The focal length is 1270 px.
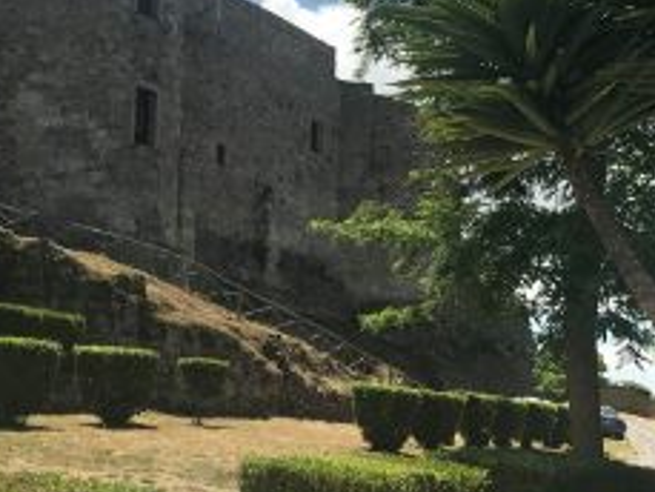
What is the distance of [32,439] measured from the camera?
14972 mm

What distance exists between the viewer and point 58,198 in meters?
33.1

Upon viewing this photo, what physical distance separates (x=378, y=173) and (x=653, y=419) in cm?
1698

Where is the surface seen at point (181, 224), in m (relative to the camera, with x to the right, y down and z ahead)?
(-4.26, -0.59, 36.66)

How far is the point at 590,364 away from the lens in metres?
16.4

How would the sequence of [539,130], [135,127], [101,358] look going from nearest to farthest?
1. [539,130]
2. [101,358]
3. [135,127]

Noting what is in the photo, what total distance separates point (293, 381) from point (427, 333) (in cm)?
1001

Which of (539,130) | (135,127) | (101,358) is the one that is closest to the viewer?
(539,130)

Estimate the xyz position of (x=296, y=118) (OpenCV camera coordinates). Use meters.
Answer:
(-1.30, -4.47, 45.60)

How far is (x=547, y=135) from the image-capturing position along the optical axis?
8.60 metres

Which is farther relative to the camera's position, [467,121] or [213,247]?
[213,247]

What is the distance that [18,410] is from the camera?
16.2 m

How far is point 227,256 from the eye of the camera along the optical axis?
1572 inches

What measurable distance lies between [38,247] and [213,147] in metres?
15.6

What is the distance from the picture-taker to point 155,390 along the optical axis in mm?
21522

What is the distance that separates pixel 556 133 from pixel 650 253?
19.9 feet

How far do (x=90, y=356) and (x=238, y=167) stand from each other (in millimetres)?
24233

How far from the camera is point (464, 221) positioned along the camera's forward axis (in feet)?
52.2

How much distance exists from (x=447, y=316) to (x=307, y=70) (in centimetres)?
3045

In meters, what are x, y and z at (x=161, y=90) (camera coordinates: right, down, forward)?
(-4.70, -4.37, 35.65)

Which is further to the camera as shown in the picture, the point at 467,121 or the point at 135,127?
the point at 135,127

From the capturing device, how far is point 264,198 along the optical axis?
4255 cm
